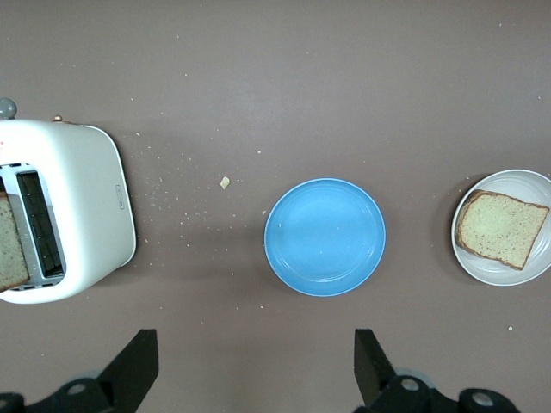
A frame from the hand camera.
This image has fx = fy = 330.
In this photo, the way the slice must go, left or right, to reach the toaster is left.
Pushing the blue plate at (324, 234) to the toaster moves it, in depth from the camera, closer
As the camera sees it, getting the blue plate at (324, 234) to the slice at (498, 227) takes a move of 29.0 centimetres right, 1.2 centimetres up and 1.1 centimetres back.
